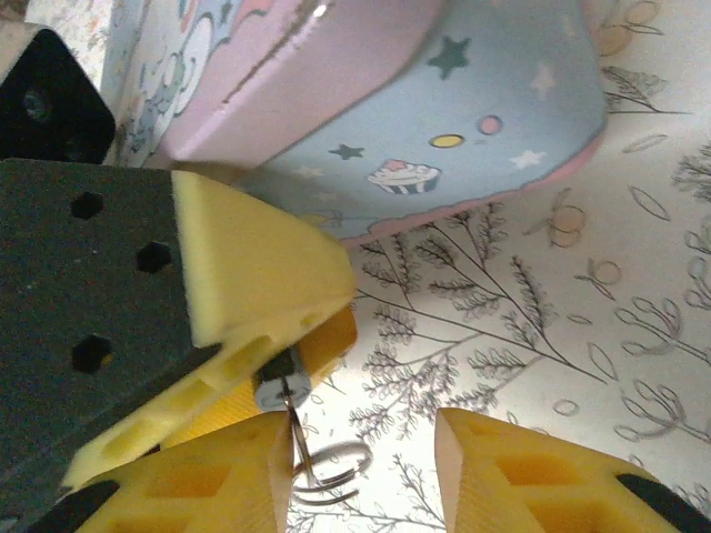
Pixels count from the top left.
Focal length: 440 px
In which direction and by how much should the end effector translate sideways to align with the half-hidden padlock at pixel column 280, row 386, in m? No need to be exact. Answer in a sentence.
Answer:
Seen from the wrist camera, the half-hidden padlock at pixel column 280, row 386 is offset from the fingertips by 0.02 m left.
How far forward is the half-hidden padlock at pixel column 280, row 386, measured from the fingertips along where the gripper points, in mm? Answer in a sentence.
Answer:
Measured along the approach axis, the fingertips are short of the half-hidden padlock at pixel column 280, row 386 by 7 mm.
